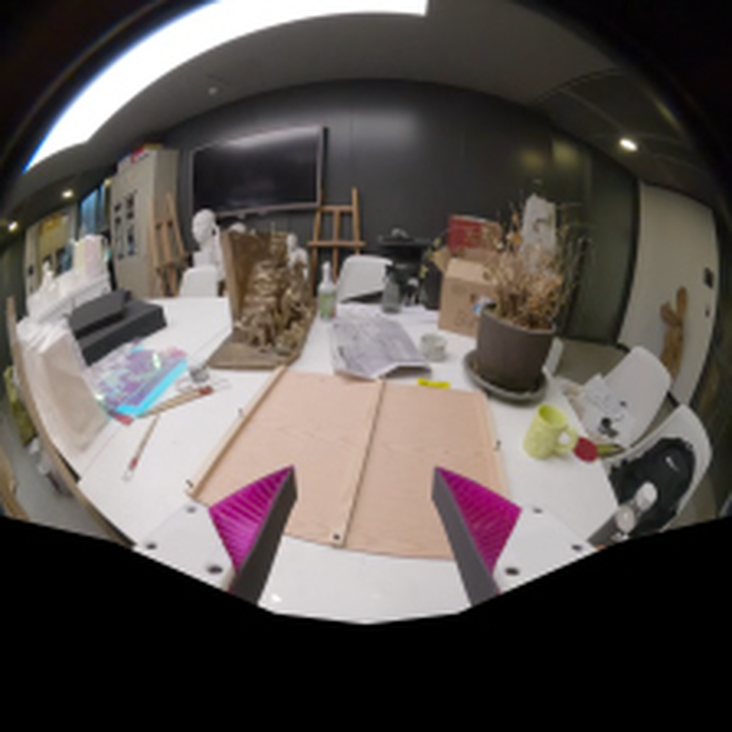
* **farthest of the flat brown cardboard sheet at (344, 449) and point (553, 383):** Point (553, 383).
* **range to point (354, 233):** 2.42 metres.
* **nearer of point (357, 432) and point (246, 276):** Point (357, 432).
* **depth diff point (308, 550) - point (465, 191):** -1.87 metres.
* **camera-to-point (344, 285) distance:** 2.06 metres.
